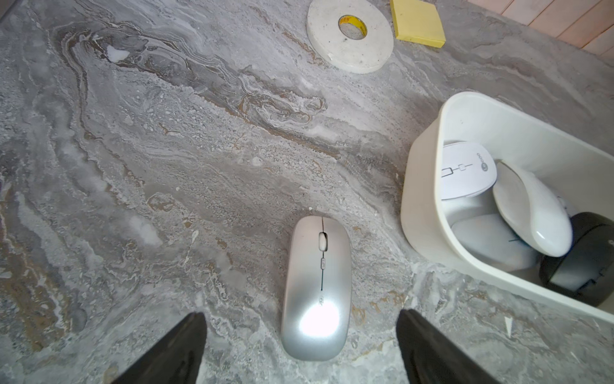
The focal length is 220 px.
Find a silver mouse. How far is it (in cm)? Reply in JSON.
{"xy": [317, 285], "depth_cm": 16.9}
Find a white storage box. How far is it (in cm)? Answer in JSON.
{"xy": [422, 199], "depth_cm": 18.8}
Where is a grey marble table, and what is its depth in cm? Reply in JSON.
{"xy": [166, 166], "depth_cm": 19.9}
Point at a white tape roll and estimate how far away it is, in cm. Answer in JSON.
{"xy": [325, 40], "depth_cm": 27.0}
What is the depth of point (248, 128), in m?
0.227
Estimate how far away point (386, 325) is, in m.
0.196
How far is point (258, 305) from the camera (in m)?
0.181
